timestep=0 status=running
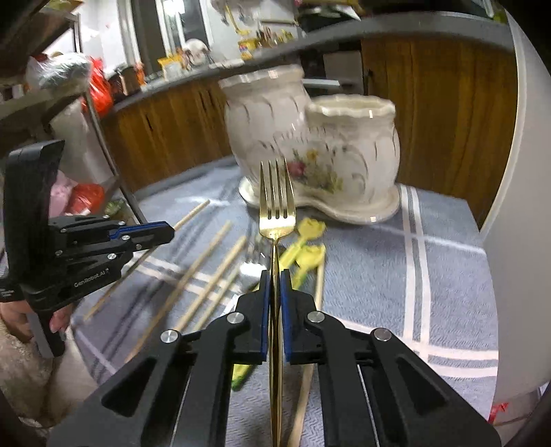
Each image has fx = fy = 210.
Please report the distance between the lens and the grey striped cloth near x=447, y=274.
14.5 cm, roughly.
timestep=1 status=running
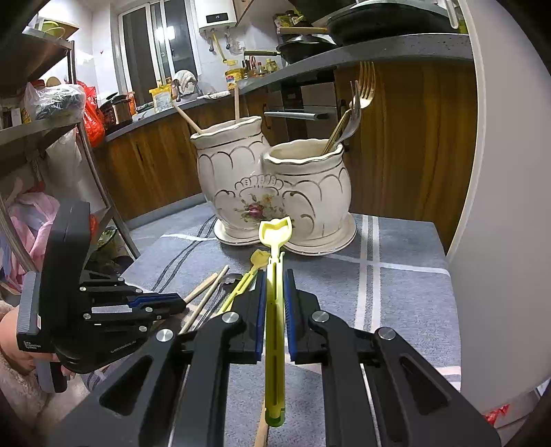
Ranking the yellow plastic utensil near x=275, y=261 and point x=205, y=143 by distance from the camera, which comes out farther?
It's point x=205, y=143.
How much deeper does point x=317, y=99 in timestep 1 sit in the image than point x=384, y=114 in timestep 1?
Point x=317, y=99 in timestep 1 is 21.0 cm farther back.
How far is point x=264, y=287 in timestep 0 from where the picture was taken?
Estimated at 10.4 cm.
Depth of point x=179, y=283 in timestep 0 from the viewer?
Looks like 19.6 cm.
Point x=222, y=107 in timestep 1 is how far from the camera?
Point x=222, y=107 in timestep 1 sits about 130.6 cm away.
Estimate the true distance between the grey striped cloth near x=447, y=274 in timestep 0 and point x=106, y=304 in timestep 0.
About 36.7 cm, straight-line.
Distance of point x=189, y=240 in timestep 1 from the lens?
Somewhere near 31.3 cm.
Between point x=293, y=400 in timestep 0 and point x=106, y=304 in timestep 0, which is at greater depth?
My answer is point x=106, y=304 in timestep 0.
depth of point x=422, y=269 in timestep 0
Maybe 15.8 cm.
